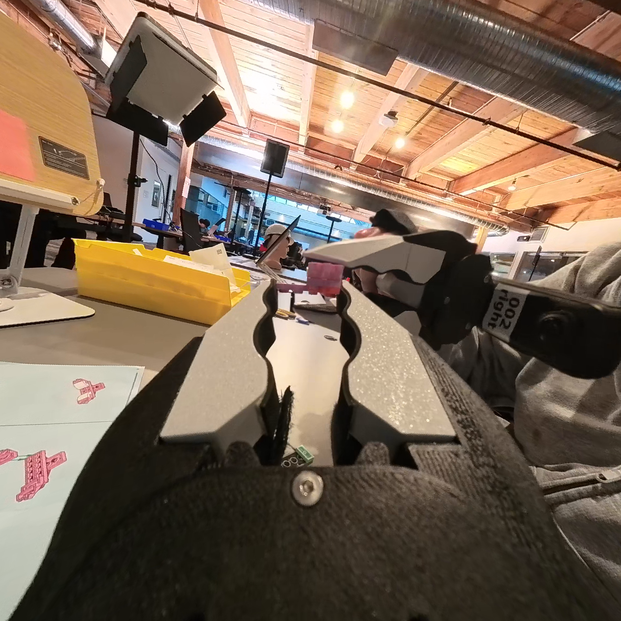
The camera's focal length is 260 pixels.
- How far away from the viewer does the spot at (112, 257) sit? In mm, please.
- 468 millimetres
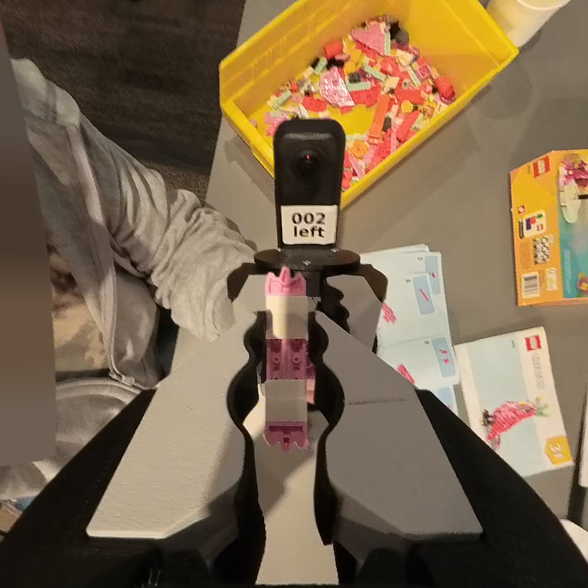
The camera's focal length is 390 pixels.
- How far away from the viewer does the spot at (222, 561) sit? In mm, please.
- 439 millimetres
